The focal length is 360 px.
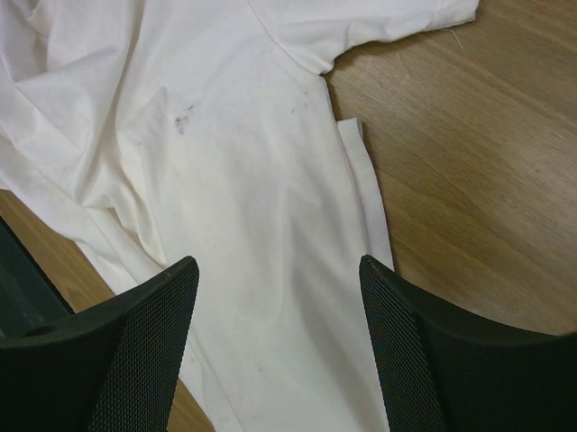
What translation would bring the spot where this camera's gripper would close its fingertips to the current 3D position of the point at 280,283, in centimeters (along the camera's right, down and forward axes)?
(0.0, 2.2, 7.5)

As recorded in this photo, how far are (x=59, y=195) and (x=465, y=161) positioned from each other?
0.33 meters

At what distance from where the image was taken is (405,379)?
3.70 inches

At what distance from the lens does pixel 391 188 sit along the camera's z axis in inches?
8.28

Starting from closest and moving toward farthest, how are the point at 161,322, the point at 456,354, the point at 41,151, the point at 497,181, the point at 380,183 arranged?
the point at 456,354 → the point at 161,322 → the point at 497,181 → the point at 380,183 → the point at 41,151

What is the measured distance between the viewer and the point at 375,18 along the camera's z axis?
19.6 cm

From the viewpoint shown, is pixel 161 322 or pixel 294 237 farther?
pixel 294 237

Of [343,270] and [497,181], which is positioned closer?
[497,181]

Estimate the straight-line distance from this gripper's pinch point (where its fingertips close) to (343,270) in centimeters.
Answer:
7.8

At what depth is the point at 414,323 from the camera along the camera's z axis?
0.284ft

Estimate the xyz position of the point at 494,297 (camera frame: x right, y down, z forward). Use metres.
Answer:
(0.112, 0.044, 0.192)

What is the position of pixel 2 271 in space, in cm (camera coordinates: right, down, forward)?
(-34.5, 6.4, 41.8)

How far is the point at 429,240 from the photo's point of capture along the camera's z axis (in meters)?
0.20

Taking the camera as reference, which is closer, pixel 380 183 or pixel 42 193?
pixel 380 183

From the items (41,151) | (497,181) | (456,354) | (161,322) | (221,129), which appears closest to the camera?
(456,354)

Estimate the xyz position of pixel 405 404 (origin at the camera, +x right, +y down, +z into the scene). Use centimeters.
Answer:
(3.1, 5.0, 9.5)

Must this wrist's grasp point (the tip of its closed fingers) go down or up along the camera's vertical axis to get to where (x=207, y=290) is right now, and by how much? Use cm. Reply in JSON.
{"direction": "down", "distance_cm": 3.2}

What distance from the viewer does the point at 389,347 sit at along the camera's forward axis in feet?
0.36

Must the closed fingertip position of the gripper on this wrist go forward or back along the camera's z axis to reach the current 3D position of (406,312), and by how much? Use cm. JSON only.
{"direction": "back", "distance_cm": 5.7}

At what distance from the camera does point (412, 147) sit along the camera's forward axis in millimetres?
202

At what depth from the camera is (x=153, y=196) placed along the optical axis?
255 millimetres

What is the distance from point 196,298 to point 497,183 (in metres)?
0.20

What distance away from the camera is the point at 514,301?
0.19 metres

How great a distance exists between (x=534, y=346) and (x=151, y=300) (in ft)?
0.31

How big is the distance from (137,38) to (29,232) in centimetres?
27.1

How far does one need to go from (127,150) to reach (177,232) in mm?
77

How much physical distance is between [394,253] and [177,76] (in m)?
0.20
